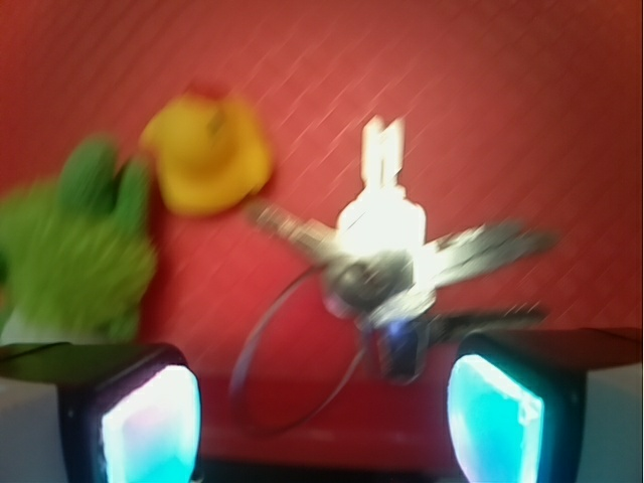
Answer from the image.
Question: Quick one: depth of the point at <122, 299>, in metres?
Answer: About 0.087 m

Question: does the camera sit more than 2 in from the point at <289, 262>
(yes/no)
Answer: Yes

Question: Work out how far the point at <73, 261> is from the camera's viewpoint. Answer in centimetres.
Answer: About 7.8 cm

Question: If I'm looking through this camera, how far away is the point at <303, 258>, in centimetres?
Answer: About 10.0 cm

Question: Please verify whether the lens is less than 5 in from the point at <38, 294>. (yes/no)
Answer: Yes

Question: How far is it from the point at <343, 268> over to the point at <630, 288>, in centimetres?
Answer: About 8.8 cm

